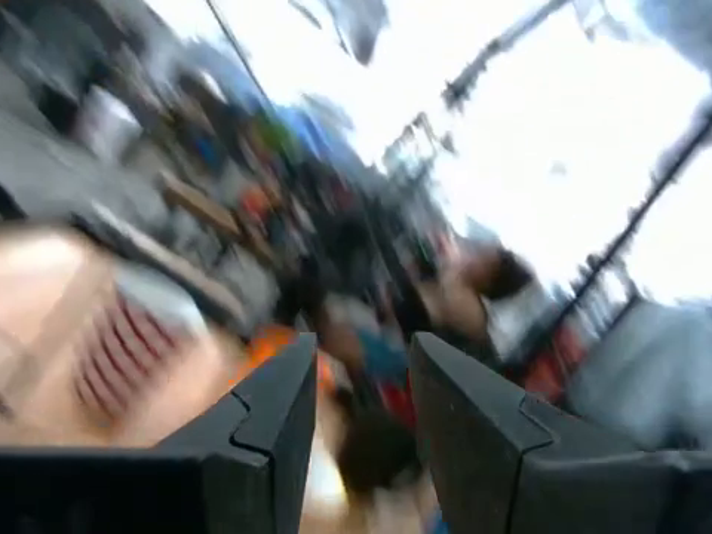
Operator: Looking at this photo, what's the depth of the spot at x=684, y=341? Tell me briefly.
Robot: 2274 mm.
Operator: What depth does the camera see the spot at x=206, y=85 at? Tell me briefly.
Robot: 3721 mm from the camera.
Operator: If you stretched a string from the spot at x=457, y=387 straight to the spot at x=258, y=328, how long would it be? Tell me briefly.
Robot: Roughly 747 mm in a straight line.
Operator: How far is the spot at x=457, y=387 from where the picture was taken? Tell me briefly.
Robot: Estimated at 80 mm.
